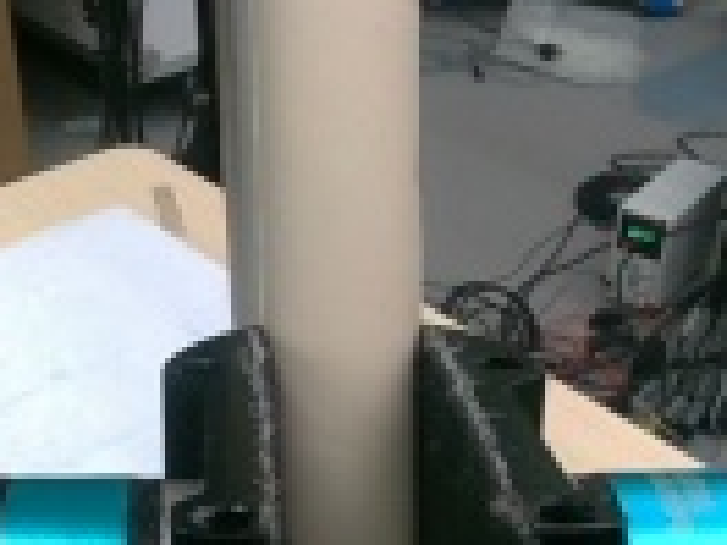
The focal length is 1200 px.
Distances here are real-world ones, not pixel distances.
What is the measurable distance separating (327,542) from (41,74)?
2521 millimetres

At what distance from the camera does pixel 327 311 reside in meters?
0.101

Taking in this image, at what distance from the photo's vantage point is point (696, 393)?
161.0 cm

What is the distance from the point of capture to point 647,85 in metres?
2.560

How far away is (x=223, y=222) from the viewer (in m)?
0.697

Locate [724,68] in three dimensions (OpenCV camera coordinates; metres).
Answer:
(0.733, -0.412, 2.632)

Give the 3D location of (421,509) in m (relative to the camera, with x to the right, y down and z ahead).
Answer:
(0.005, 0.022, 0.108)

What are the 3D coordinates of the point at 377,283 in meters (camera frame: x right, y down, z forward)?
(0.001, 0.001, 0.101)

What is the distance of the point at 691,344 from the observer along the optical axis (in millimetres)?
1695

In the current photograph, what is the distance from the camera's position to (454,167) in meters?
2.236

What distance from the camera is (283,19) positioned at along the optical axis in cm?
9.7

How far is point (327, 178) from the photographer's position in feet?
0.324

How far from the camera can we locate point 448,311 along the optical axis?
1.813 meters

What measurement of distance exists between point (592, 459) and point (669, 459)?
0.108 ft
